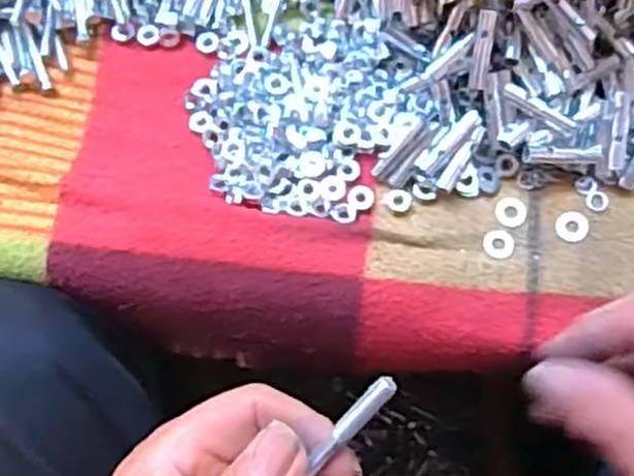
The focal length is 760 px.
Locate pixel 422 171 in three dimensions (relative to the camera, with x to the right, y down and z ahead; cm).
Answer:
(6.1, -3.9, 44.2)

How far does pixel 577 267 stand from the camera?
432mm

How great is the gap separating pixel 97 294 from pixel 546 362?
0.831ft

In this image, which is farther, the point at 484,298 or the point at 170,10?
the point at 170,10

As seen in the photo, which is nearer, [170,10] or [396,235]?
[396,235]

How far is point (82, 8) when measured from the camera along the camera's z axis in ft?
1.577

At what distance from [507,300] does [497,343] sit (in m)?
0.024

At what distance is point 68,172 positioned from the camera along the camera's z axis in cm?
45.5

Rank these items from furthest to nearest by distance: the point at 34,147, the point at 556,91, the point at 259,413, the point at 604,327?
the point at 34,147 → the point at 556,91 → the point at 604,327 → the point at 259,413

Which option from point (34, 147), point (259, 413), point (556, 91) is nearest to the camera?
point (259, 413)

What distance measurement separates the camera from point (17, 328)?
402mm

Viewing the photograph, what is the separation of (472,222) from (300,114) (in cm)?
11.9

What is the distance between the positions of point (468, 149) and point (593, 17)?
0.099m

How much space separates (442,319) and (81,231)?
0.688ft

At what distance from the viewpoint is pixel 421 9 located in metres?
0.432

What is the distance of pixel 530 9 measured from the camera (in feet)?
1.366

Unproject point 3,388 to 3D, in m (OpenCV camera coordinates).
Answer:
(-0.155, 0.074, 0.379)

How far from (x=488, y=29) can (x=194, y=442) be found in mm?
272

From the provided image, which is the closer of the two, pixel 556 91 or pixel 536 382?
pixel 536 382

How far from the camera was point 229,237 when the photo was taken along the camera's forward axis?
0.432 metres

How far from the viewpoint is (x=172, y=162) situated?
459 millimetres

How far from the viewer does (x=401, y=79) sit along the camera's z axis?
0.456 metres

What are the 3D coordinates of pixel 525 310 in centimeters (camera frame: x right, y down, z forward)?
(11.7, 4.1, 42.5)
